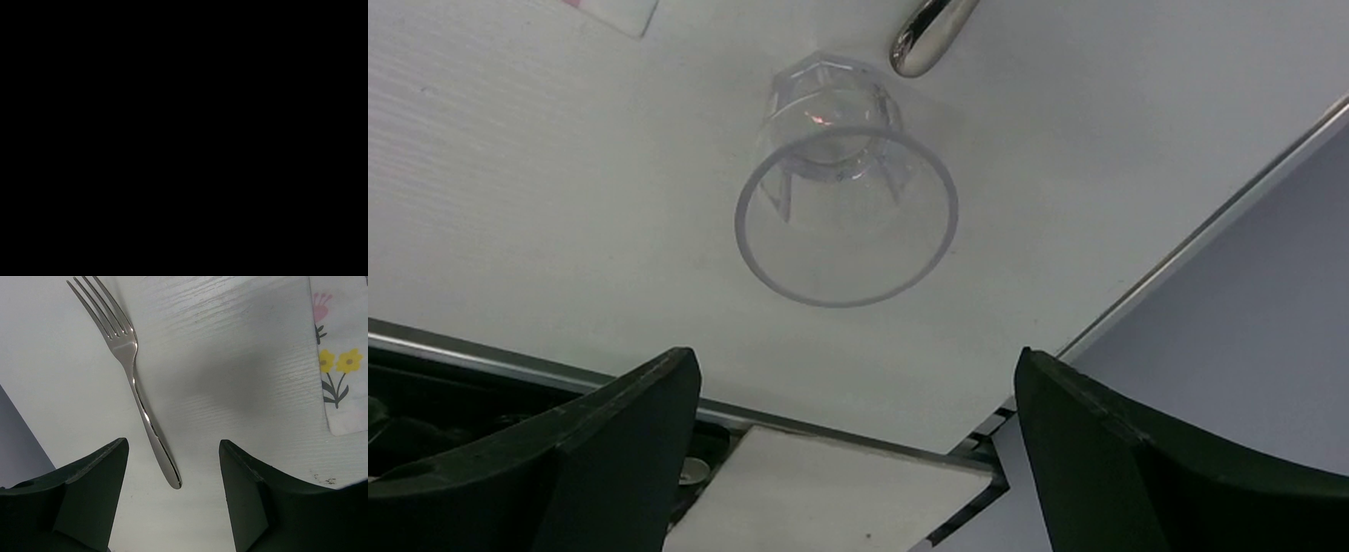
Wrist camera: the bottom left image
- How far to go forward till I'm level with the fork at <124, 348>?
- 6.9 cm.
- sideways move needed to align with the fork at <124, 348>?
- Left: 3.9 cm.
